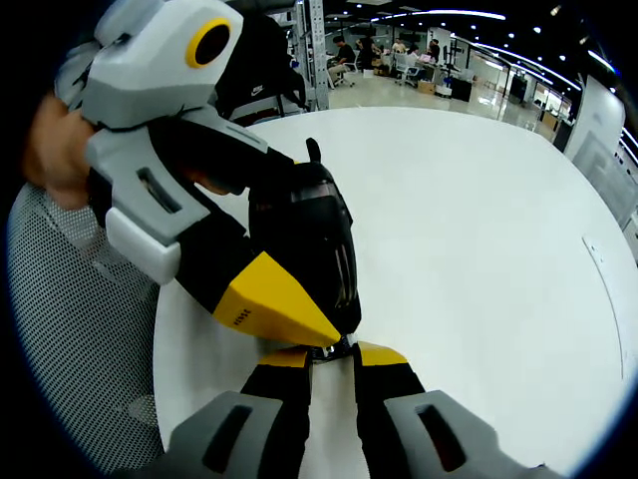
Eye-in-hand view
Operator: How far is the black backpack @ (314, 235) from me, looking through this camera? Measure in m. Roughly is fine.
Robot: About 0.08m.
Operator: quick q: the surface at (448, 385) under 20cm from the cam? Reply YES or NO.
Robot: YES.
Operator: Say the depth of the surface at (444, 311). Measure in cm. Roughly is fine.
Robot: It's roughly 13cm from the lens.
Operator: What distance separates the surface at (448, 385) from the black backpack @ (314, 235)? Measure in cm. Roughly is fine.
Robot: About 13cm.
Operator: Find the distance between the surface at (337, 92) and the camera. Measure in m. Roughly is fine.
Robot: Somewhere near 3.08m.
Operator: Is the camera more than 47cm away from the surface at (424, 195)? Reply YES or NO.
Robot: NO.
